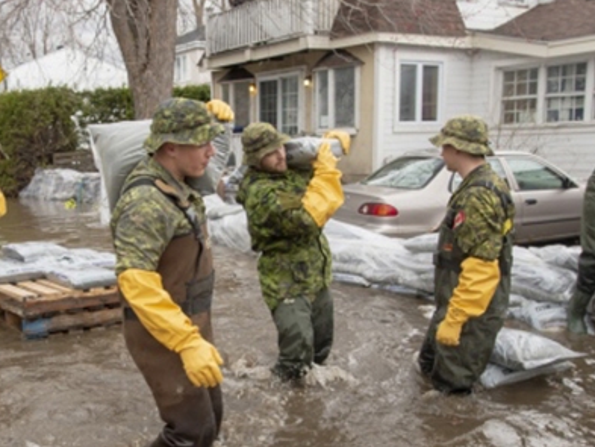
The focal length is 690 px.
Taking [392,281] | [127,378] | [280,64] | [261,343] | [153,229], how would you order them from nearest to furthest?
[153,229] < [127,378] < [261,343] < [392,281] < [280,64]

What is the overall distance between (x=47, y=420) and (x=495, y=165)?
19.6 ft

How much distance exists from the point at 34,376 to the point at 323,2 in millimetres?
13125

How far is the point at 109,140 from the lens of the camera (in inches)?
162

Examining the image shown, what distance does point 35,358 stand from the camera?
5.01 m

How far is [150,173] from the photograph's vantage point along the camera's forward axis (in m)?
2.88

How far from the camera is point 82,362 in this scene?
16.0 ft

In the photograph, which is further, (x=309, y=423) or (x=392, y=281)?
(x=392, y=281)

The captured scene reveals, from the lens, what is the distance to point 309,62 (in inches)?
674

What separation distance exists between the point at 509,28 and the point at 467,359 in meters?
13.7

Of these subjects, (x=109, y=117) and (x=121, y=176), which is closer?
(x=121, y=176)

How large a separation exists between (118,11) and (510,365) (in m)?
7.47

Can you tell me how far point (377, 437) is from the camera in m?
3.67

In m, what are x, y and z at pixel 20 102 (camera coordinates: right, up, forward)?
(-7.50, 3.28, 18.58)

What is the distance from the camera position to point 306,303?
4133 mm

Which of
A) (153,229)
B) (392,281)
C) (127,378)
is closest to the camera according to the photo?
(153,229)

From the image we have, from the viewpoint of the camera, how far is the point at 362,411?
13.2ft

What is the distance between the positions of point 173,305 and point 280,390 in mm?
1831

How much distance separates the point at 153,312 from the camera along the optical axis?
8.40 feet

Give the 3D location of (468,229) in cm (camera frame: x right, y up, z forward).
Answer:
(93, -3, 373)

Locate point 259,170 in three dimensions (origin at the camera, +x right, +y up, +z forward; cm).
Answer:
(-23, 32, 413)

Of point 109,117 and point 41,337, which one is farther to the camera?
point 109,117

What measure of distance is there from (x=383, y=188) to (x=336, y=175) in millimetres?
4411
